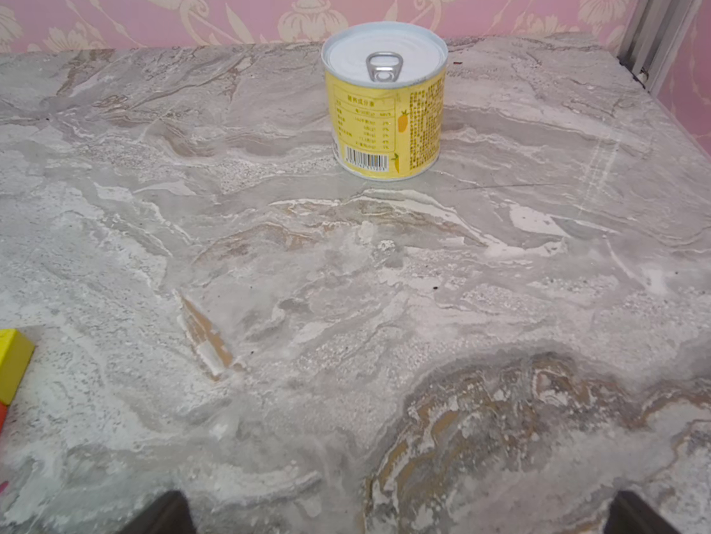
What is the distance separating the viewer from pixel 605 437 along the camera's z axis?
16.6 centimetres

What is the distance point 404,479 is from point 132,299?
15.7cm

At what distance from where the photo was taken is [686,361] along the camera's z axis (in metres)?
0.184

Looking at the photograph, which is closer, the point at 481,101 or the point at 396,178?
the point at 396,178

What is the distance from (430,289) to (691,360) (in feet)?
0.408

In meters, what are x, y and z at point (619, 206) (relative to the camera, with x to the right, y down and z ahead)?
(0.163, -0.035, 0.251)

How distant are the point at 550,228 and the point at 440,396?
0.121m

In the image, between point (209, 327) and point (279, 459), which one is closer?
point (279, 459)

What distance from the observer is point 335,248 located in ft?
0.793

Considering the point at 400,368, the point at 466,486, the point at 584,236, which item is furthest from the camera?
the point at 584,236

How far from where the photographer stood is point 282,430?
0.179 meters

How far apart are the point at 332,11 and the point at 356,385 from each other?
336 millimetres

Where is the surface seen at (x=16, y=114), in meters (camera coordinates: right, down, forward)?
(-0.251, -0.106, 0.348)

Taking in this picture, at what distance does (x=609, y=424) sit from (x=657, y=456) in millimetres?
19

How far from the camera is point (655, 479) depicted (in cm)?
15.5

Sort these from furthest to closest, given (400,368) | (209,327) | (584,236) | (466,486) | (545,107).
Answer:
(545,107) → (584,236) → (209,327) → (400,368) → (466,486)

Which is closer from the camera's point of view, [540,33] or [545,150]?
[545,150]

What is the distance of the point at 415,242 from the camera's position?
241 millimetres

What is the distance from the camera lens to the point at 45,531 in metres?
0.161

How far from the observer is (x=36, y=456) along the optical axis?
179mm

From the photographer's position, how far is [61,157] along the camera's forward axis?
31.0 centimetres

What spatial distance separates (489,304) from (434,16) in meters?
0.302

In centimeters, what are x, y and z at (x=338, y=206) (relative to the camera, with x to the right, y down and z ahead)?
(-0.9, -3.4, 26.4)
